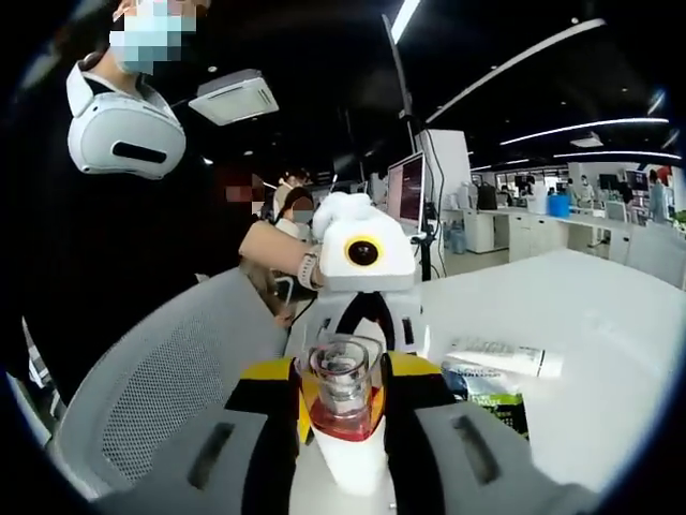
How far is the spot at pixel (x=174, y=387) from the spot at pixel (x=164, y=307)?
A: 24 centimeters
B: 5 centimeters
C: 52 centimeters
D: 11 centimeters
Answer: D
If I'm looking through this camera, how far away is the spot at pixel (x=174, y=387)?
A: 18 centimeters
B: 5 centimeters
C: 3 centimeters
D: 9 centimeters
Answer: A
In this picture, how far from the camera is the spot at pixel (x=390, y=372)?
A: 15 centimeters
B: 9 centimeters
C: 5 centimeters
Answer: B
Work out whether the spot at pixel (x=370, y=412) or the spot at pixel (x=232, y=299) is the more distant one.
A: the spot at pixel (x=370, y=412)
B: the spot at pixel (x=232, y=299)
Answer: B
